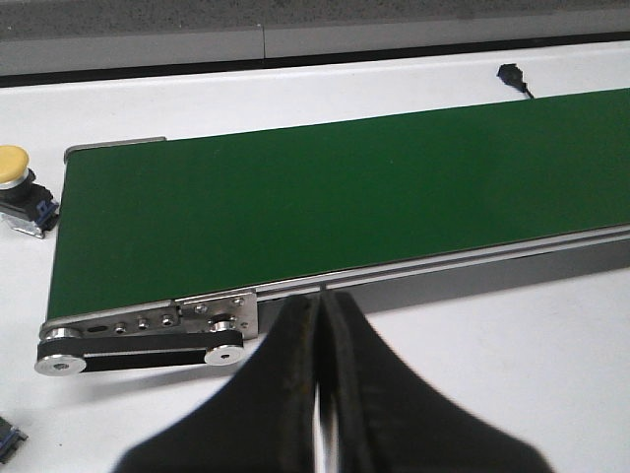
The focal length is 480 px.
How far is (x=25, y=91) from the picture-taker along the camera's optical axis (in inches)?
21.13

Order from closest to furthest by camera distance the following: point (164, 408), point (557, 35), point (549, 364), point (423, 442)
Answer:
point (423, 442)
point (164, 408)
point (549, 364)
point (557, 35)

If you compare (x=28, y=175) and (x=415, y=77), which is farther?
(x=415, y=77)

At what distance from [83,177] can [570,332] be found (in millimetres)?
398

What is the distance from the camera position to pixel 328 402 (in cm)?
10.2

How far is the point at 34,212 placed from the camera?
0.401m

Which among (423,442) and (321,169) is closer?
(423,442)

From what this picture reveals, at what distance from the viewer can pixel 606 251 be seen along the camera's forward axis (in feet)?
1.417

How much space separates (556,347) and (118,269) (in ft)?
1.077

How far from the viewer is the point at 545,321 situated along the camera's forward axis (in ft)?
1.277

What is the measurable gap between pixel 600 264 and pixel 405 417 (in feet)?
1.404

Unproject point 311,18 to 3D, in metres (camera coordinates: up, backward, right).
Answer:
(0.221, -0.547, -0.005)

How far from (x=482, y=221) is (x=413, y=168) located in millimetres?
69

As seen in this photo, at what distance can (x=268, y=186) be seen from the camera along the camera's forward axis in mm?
375

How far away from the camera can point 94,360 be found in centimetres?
30.1

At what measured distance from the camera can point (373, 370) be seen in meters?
0.082

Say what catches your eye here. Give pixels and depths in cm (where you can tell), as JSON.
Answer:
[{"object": "green conveyor belt", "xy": [324, 198], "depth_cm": 37.0}, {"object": "black cable plug", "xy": [513, 75]}]

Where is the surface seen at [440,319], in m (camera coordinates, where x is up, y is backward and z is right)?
(-0.084, -0.386, 0.099)
